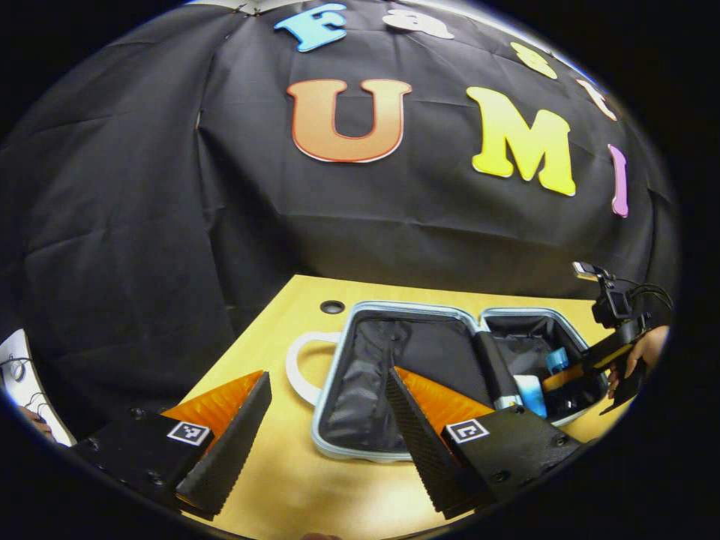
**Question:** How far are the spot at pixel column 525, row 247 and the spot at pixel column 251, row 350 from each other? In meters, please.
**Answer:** 0.649

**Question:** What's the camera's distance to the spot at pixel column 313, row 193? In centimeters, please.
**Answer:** 51.0

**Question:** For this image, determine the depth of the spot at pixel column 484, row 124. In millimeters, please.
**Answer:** 402

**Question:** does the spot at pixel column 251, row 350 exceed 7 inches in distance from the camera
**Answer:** Yes

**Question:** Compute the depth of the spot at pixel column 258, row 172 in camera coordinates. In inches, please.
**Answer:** 19.3

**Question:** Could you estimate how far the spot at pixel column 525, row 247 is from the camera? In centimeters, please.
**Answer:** 50.1

